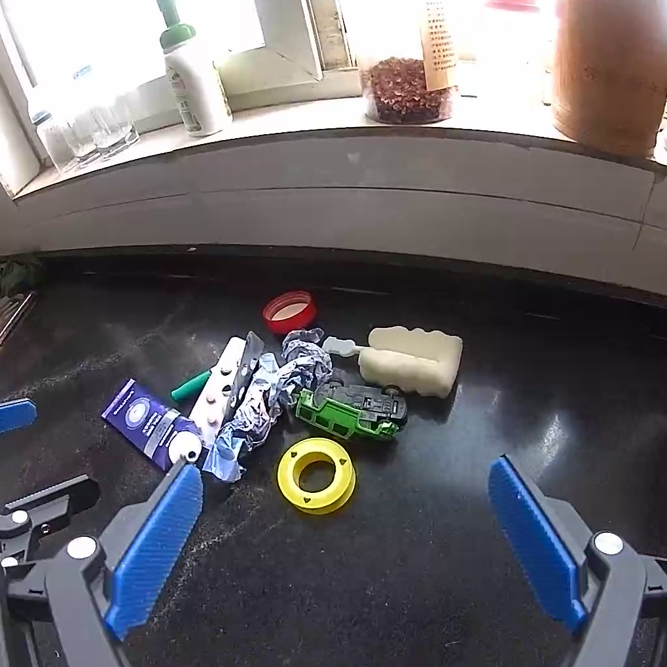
the green toy car size along longest axis ... 8.9 centimeters.
camera depth of the green toy car ... 29.5 centimeters.
depth of the pump bottle ... 29.7 centimeters.
